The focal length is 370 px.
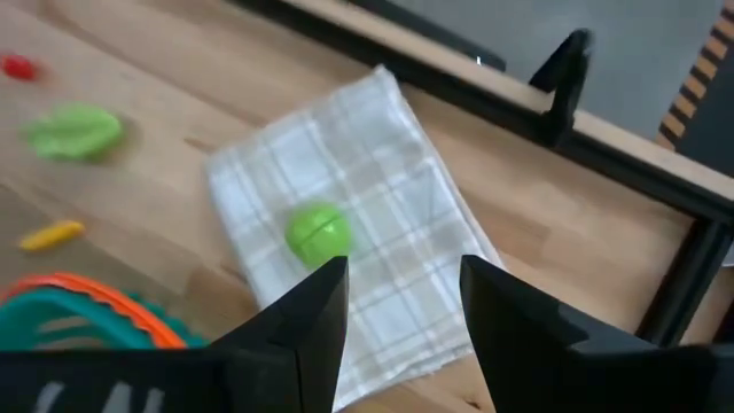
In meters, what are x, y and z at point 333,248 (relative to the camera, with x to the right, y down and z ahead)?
(-0.032, 0.032, 0.293)

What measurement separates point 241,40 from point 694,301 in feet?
1.531

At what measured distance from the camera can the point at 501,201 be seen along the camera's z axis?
1.076 ft

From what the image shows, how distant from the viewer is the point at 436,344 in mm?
308

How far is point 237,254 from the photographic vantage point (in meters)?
0.330

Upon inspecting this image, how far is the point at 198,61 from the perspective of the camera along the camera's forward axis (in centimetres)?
36.7

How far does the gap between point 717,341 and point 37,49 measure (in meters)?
0.698

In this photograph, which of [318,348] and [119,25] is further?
[119,25]

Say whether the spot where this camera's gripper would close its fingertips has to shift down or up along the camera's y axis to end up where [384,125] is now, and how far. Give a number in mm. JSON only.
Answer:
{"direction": "up", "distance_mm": 87}

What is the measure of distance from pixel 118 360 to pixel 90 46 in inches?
18.68

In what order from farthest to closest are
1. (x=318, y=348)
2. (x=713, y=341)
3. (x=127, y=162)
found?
(x=127, y=162), (x=713, y=341), (x=318, y=348)

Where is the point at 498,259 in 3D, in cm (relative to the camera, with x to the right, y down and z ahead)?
(10.5, 4.5, 31.6)

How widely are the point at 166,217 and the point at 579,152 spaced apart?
1.268 feet

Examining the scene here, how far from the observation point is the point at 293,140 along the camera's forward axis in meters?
0.323

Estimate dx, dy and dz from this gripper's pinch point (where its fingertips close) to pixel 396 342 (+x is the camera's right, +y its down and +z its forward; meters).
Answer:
(0.008, 0.094, 0.201)

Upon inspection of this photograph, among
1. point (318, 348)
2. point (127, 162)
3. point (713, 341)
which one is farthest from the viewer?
point (127, 162)

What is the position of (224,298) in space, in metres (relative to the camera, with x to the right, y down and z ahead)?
(-0.143, 0.087, 0.354)

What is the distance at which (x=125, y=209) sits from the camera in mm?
369

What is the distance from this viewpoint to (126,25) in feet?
1.239

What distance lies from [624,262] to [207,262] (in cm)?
38.0

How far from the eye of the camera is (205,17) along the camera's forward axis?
368 millimetres

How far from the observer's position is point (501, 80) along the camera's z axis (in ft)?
1.081

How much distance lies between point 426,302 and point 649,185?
215 mm

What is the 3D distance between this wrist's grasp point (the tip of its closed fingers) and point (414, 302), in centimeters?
21.0

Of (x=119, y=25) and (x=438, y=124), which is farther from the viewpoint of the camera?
(x=119, y=25)

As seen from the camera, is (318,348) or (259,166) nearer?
(318,348)

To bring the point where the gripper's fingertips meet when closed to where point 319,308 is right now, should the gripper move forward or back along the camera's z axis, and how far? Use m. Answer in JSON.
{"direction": "back", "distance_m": 0.037}
